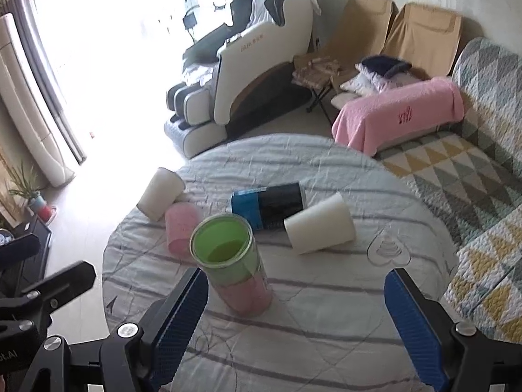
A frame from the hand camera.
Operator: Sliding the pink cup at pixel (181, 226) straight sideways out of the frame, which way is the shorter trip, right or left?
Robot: left
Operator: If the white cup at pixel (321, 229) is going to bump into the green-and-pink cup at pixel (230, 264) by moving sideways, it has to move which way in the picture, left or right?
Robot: left
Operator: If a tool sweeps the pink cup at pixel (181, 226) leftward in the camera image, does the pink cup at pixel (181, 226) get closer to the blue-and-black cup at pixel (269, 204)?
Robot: no
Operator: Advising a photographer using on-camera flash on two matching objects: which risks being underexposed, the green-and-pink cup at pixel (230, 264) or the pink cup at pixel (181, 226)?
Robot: the pink cup
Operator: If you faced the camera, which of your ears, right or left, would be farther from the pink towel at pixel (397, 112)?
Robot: right
